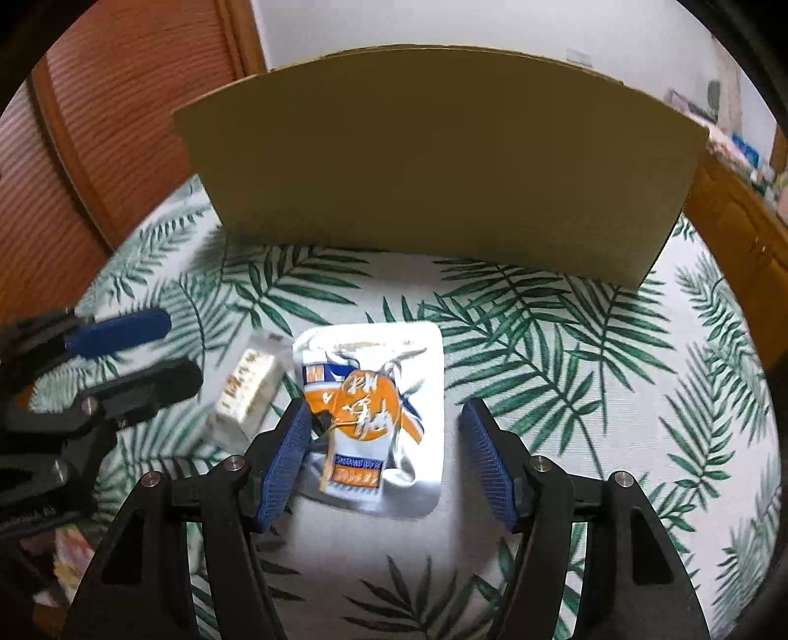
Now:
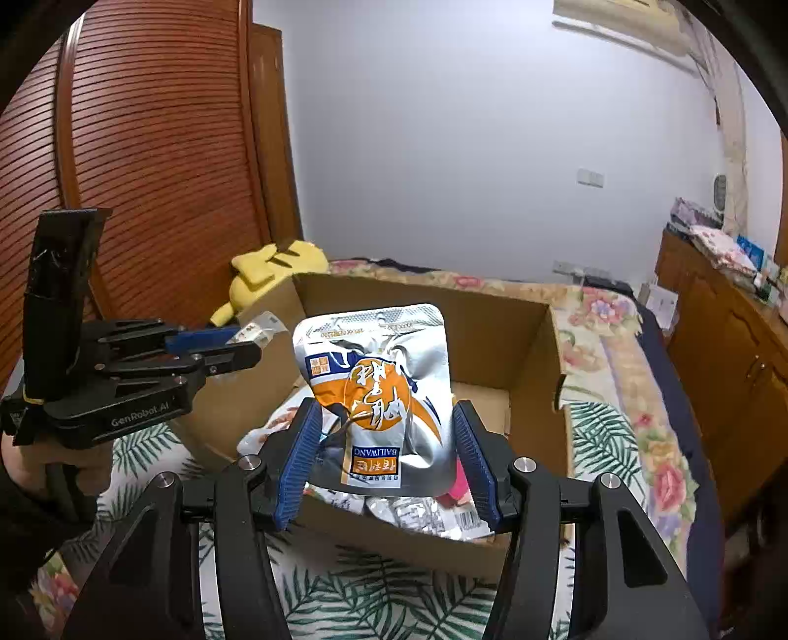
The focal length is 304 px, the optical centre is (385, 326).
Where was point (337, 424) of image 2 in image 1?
moved
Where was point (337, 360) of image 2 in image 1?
moved
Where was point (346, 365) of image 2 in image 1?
moved
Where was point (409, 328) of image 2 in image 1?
moved
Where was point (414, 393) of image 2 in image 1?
moved
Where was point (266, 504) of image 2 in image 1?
on the gripper
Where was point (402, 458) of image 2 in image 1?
moved
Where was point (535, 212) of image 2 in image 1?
hidden
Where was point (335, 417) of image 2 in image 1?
moved
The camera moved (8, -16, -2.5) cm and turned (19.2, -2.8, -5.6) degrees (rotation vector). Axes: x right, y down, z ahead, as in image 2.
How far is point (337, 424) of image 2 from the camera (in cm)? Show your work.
In image 1: it moved, so can't triangulate
Depth by eye ~ 11.9 cm
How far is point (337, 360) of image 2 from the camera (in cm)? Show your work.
In image 1: it moved, so can't triangulate
Depth by eye ~ 12.7 cm
